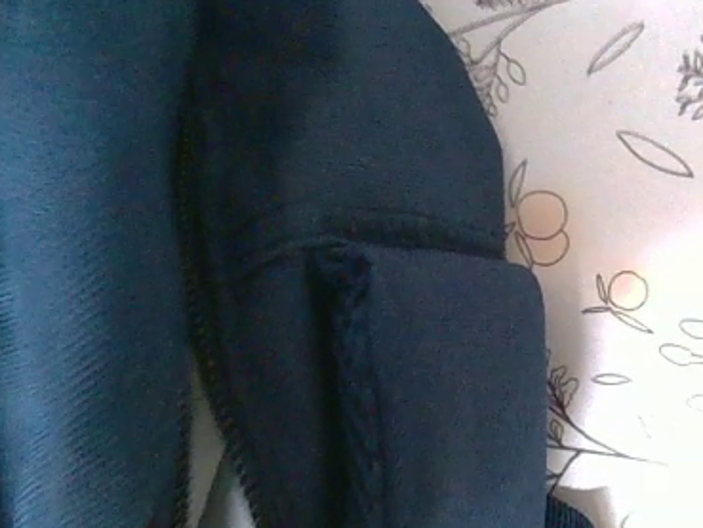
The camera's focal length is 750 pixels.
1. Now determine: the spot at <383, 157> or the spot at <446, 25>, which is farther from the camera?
the spot at <446, 25>
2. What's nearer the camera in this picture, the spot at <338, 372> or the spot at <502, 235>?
the spot at <338, 372>
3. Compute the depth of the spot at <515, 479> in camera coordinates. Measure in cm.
11.0 cm
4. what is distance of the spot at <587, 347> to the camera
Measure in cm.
12.9 cm
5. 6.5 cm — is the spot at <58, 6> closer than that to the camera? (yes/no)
no
